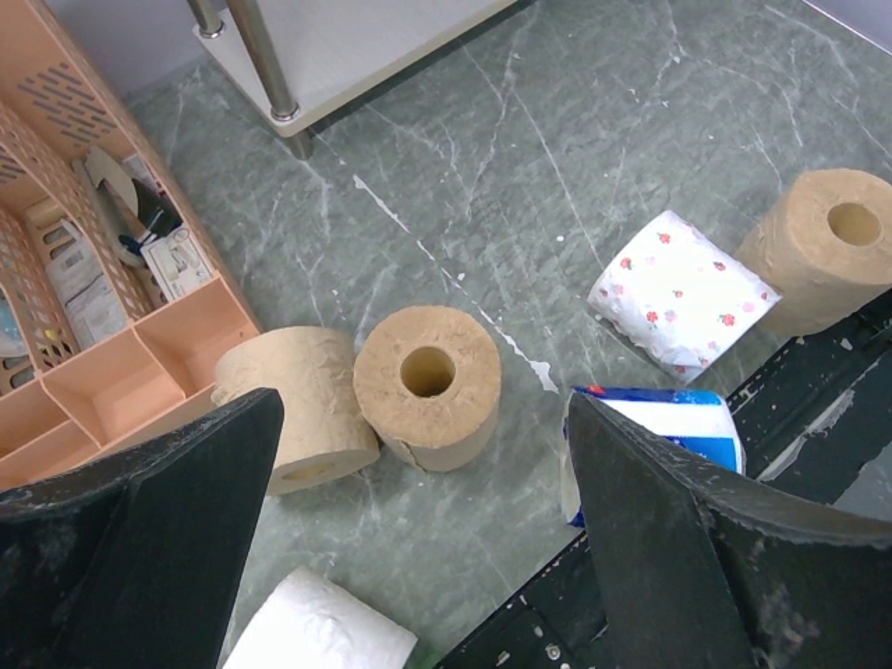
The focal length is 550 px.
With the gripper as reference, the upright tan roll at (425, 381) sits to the left.
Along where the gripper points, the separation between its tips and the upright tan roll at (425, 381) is 17.9 cm.
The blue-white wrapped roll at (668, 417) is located 29.1 cm from the end effector's fingertips.
